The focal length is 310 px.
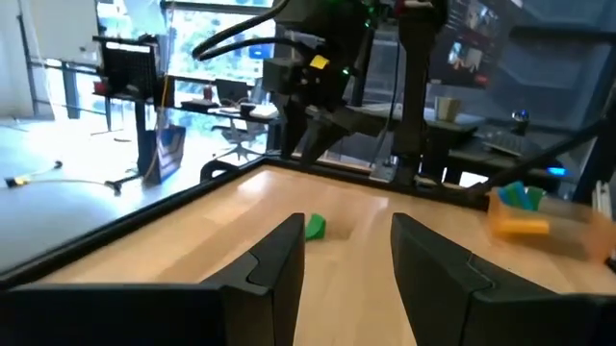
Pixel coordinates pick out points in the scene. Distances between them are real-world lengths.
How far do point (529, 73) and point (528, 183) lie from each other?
9.416ft

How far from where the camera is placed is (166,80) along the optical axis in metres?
2.318

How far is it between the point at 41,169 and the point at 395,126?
11.488 feet

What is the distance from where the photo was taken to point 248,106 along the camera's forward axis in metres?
2.243

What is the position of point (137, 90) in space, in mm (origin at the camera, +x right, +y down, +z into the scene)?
(-1285, -632, 2288)

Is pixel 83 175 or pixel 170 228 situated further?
pixel 83 175

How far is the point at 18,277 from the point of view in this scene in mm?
328

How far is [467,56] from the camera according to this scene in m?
1.198

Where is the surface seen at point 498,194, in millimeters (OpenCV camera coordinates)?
(364, 36, 601)

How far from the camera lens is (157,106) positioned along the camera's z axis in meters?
2.356

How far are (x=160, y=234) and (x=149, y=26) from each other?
3457 millimetres

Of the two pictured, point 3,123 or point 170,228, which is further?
point 3,123

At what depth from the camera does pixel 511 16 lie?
1.291 metres

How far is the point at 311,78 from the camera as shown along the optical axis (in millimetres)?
363

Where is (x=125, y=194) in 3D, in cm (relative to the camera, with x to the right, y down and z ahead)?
(-160.0, 16.0, 267.3)

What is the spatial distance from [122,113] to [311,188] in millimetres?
3889

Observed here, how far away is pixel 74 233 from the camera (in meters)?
2.038

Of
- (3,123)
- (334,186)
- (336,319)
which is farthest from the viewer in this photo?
(3,123)

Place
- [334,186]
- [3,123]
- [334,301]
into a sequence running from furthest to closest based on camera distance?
[3,123], [334,186], [334,301]

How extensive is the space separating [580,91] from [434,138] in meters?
3.126

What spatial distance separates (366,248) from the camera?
484mm

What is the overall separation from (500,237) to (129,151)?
3.923 m

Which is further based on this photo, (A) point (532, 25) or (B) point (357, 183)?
(A) point (532, 25)
